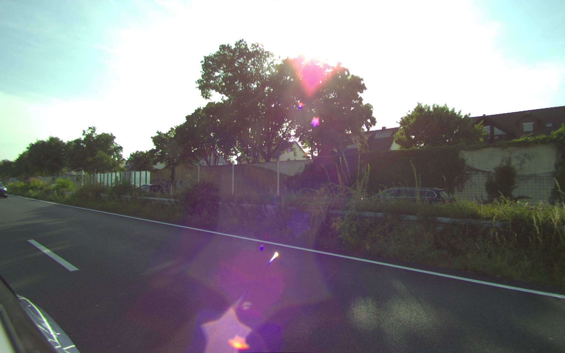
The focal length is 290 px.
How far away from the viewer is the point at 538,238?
481 centimetres

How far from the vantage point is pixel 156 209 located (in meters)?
13.3

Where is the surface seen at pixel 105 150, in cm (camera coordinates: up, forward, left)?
(613, 7314, 4299)

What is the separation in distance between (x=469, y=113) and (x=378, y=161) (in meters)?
8.12

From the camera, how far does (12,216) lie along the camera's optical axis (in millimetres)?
13182

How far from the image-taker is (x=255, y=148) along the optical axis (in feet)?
115

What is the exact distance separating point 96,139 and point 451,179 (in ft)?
252

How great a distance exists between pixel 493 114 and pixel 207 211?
39.9 metres

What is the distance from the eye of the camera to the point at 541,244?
465cm

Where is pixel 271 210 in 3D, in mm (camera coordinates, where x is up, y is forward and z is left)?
(-992, 8594, 192)

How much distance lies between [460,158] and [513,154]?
2280mm

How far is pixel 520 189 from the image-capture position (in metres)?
14.5

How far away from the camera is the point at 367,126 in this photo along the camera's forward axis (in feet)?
78.4

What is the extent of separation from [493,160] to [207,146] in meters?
32.7

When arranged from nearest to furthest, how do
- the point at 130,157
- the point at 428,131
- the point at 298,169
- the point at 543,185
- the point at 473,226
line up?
the point at 473,226, the point at 543,185, the point at 428,131, the point at 298,169, the point at 130,157

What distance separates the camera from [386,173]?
742 inches

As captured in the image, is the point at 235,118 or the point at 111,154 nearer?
the point at 235,118

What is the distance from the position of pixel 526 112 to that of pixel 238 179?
112 ft

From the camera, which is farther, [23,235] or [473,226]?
[23,235]

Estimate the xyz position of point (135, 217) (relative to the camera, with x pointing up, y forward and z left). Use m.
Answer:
(-1.73, 12.31, 5.97)

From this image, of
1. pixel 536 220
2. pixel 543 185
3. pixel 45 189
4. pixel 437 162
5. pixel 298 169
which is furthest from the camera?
pixel 45 189

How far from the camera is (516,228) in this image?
5010mm
